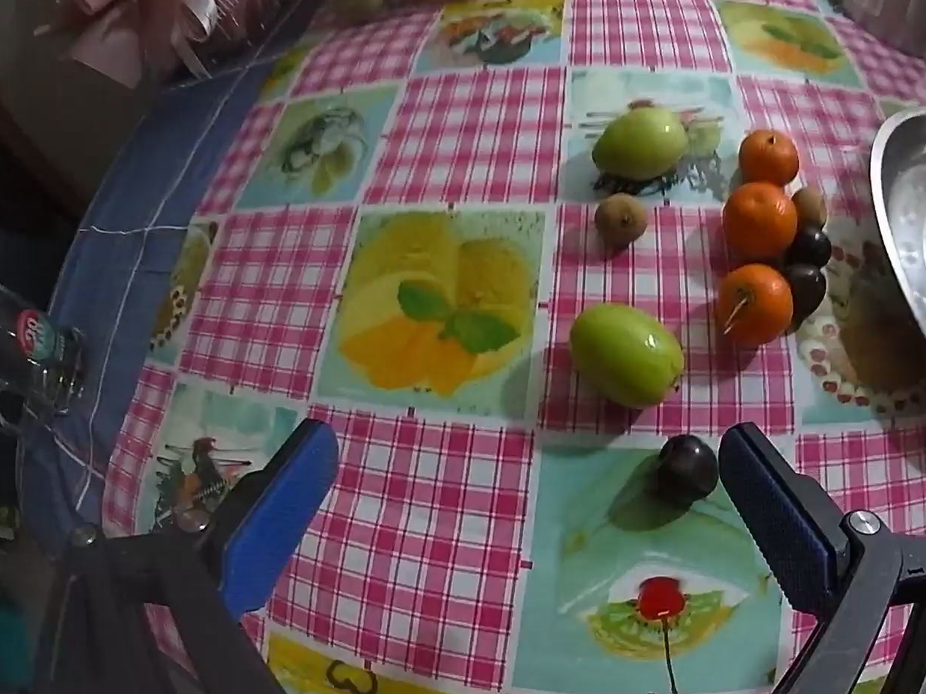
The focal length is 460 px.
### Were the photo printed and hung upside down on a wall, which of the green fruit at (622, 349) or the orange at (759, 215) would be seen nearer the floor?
the orange

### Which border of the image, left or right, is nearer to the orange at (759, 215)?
right

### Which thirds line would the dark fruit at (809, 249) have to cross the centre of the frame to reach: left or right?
left

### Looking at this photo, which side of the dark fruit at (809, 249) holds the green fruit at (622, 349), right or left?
left

